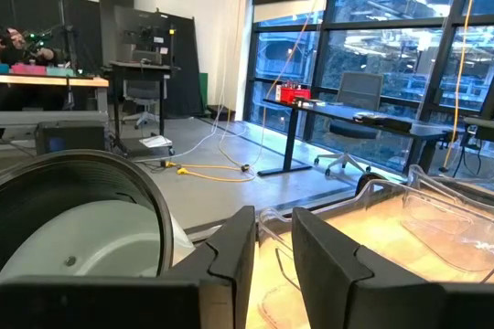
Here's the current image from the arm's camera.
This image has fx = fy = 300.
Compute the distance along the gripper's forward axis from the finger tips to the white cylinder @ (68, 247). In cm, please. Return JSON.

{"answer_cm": 3.9}

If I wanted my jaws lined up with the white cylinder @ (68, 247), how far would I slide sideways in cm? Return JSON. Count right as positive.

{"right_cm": -10.6}

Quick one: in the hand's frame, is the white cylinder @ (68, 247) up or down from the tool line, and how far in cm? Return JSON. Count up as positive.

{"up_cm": -4.0}

